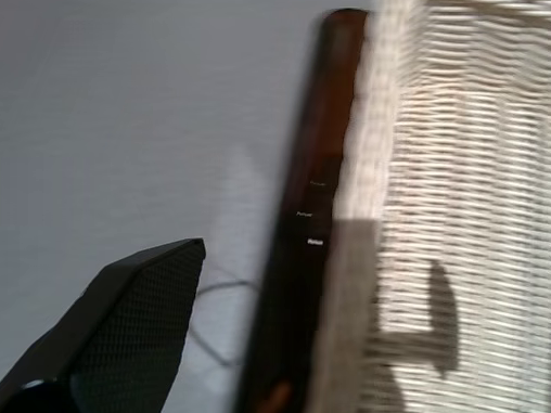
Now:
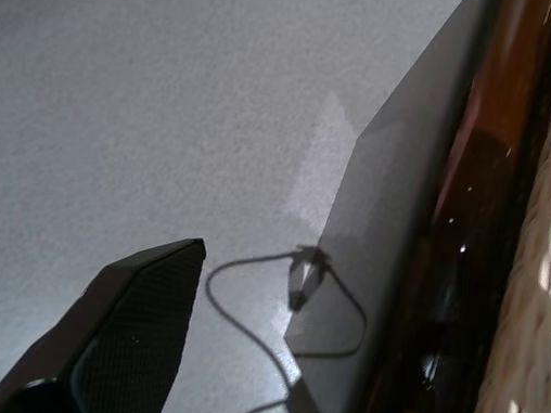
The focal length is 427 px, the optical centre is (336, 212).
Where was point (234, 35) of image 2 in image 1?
[134, 103]
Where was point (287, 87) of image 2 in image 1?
[193, 146]
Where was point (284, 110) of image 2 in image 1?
[192, 168]
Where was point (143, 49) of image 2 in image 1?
[43, 128]
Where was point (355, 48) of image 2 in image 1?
[254, 99]
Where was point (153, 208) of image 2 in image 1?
[71, 287]
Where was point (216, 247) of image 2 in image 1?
hidden
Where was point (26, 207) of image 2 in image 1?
out of view
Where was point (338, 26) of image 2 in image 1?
[235, 81]
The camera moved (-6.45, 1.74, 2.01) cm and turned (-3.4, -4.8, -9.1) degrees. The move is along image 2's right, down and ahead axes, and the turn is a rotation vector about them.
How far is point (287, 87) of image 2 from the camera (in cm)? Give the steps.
In image 1: (193, 146)
Lens distortion: small
Without the rotation = (193, 146) rotated by (3.4, 4.8, 9.1) degrees = (244, 103)
Shift in x = 244 - 287 = -43 px
Pixels from centre = 244 - 336 = -92 px
Depth = (focal length · move right - pixels from centre · move ahead) / shift = (427 · (-6.45) - (-92) · 2.01) / (-43) = (-2754.15 - (-184.92)) / (-43) = -2569.23 / (-43) = 59.7 cm
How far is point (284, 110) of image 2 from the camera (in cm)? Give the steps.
In image 1: (192, 168)
Lens distortion: small
Without the rotation = (192, 168) rotated by (3.4, 4.8, 9.1) degrees = (240, 124)
Shift in x = 240 - 284 = -44 px
Pixels from centre = 240 - 336 = -96 px
Depth = (focal length · move right - pixels from centre · move ahead) / shift = (427 · (-6.45) - (-96) · 2.01) / (-44) = (-2754.15 - (-192.96)) / (-44) = -2561.19 / (-44) = 58.2 cm
